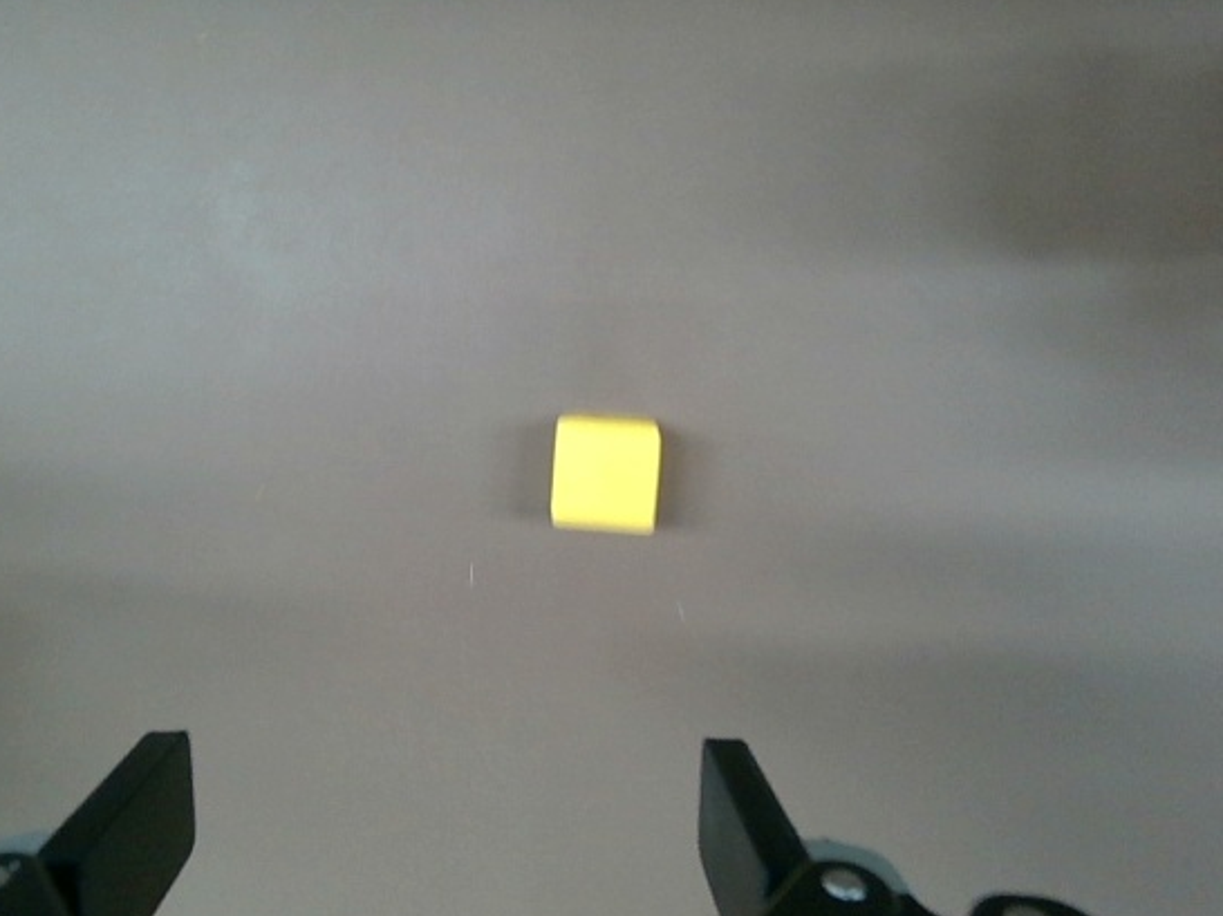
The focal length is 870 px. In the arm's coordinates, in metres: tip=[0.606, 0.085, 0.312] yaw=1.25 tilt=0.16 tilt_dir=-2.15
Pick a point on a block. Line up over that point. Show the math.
Block: pixel (605, 475)
Spot straight below the gripper: (568, 528)
Error right in the image ≈ 0.018 m
Error up in the image ≈ 0.025 m
Image right, in the arm's axes = (cos(yaw), sin(yaw)) = (cos(1.25), sin(1.25)) = (0.315, 0.949)
Image up, in the arm's axes = (-sin(yaw), cos(yaw)) = (-0.949, 0.315)
Move = error right × image right + error up × image up = 0.018 × (0.315, 0.949) + 0.025 × (-0.949, 0.315) = (-0.018, 0.025) m
Goal = tip + move = (0.606, 0.085) + (-0.018, 0.025) = (0.588, 0.110) m
Length of the move = √((-0.018)² + 0.025²) = 0.031 m
Lined up to begin with (within 0.02 m)? 0.031 ≥ 0.02, so no
